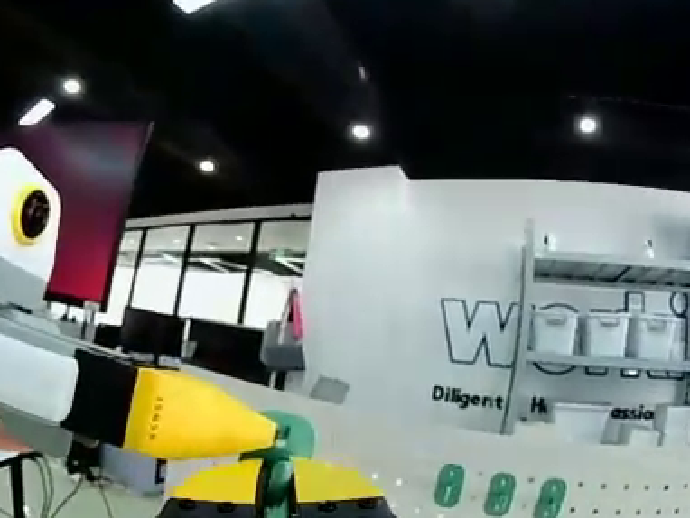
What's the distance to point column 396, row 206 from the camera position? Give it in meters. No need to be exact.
2.9m
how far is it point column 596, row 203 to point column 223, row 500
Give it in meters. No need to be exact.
3.1m
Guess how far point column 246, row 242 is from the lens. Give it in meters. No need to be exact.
4.3m
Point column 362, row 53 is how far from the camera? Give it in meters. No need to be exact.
2.3m
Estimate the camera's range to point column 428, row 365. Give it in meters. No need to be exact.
2.7m
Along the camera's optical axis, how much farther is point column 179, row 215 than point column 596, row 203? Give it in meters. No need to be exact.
2.4m
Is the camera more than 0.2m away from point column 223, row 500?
No
